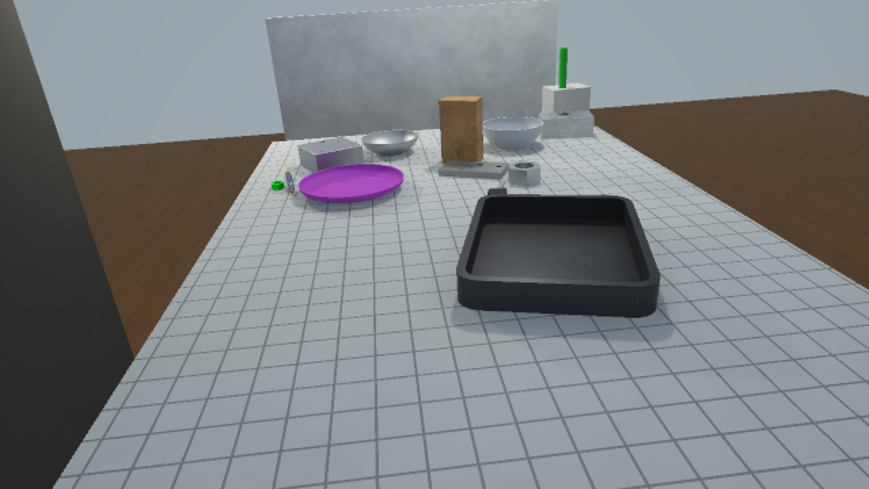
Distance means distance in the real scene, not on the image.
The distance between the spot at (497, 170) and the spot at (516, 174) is 1.7 in.
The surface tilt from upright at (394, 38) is 0°.
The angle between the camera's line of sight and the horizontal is 25°.
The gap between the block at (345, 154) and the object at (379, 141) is 0.8 in.
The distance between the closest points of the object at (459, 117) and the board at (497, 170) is 0.3 in.
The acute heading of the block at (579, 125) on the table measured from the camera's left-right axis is 3°.
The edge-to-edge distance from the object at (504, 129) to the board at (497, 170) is 2.9 in.
